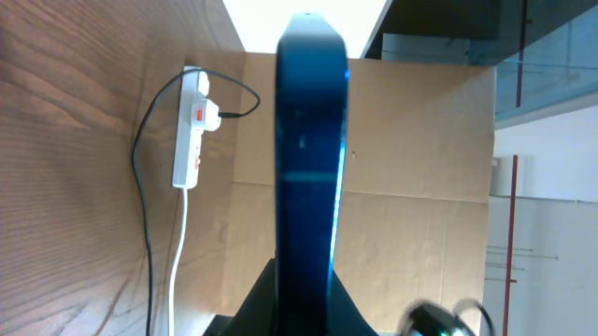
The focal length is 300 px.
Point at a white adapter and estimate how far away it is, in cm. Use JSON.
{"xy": [200, 119], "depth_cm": 48.5}
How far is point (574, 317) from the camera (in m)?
2.788
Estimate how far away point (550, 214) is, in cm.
281.0
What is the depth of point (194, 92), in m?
0.498
